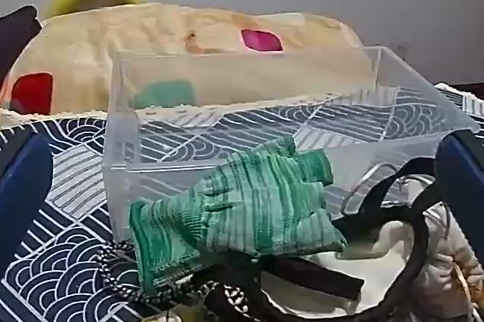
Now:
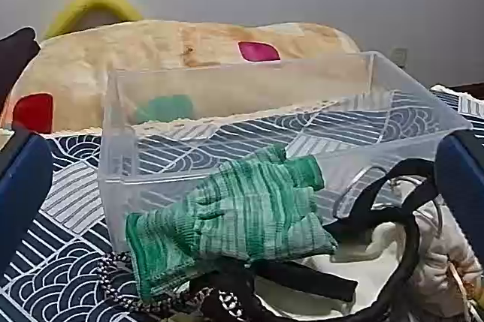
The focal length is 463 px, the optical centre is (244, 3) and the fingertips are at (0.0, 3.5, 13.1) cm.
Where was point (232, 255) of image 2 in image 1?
[239, 249]
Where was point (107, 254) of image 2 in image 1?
[108, 241]
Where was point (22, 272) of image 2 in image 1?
[19, 257]
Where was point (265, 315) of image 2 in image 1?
[271, 312]
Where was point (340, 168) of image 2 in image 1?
[347, 164]
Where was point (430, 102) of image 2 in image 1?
[436, 100]
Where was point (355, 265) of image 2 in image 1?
[361, 263]
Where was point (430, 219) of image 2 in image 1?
[437, 220]
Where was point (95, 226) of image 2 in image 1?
[95, 212]
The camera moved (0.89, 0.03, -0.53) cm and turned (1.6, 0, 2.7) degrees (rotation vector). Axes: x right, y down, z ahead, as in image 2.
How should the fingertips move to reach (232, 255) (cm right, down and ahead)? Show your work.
Match in image 1: (239, 249)
Lens distortion: too large to triangulate
Depth ≈ 19.1 cm
Right of the camera ≈ -0.6 cm
Down from the camera ≈ 11.6 cm
Offset = (right, down, depth) − fingertips = (-0.6, 11.6, 19.1) − (0.0, 3.5, 13.1) = (-0.6, 8.1, 6.0) cm
If I closed now, would that point be between the fingertips? no
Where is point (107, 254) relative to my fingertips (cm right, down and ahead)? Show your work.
Match in image 1: (108, 241)
Lens distortion: too large to triangulate
Depth ≈ 25.9 cm
Right of the camera ≈ -8.9 cm
Down from the camera ≈ 16.3 cm
Offset = (right, down, depth) − fingertips = (-8.9, 16.3, 25.9) − (0.0, 3.5, 13.1) = (-8.9, 12.8, 12.8) cm
If I closed now, would that point be between the fingertips? no
